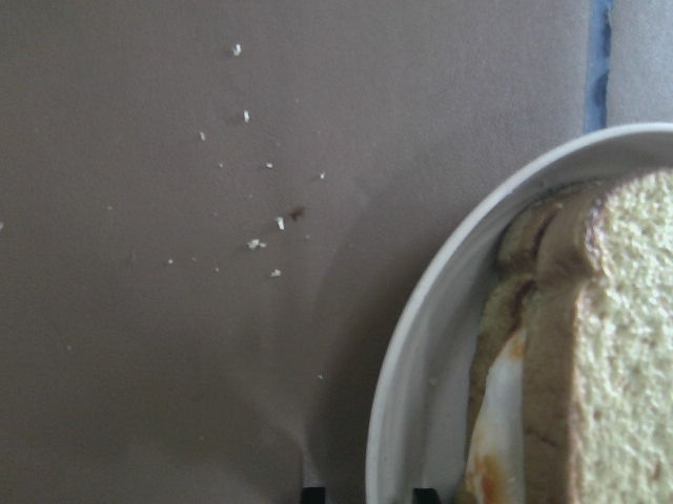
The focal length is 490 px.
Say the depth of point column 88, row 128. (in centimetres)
13.3 centimetres
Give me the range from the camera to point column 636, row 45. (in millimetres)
179 millimetres
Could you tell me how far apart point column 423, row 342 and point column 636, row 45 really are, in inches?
5.3 inches
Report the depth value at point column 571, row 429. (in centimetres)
11.3 centimetres
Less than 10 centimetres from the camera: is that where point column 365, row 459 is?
no
